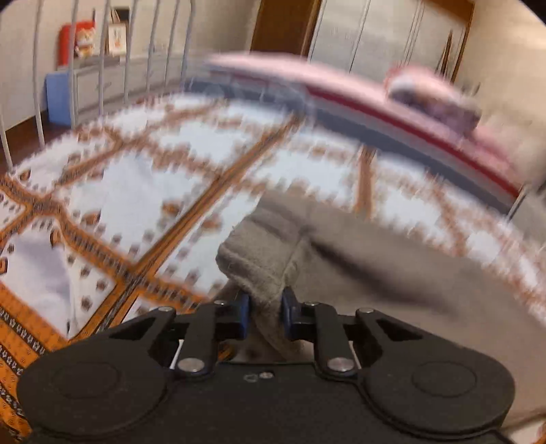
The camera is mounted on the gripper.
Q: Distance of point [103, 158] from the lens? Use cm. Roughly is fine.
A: 31 centimetres
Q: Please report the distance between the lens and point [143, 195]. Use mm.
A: 279 millimetres
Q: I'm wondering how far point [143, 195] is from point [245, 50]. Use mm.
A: 4355 millimetres
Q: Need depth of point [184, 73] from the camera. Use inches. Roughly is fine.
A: 25 inches
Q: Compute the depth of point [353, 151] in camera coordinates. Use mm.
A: 522 millimetres
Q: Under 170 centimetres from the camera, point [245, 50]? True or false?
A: false
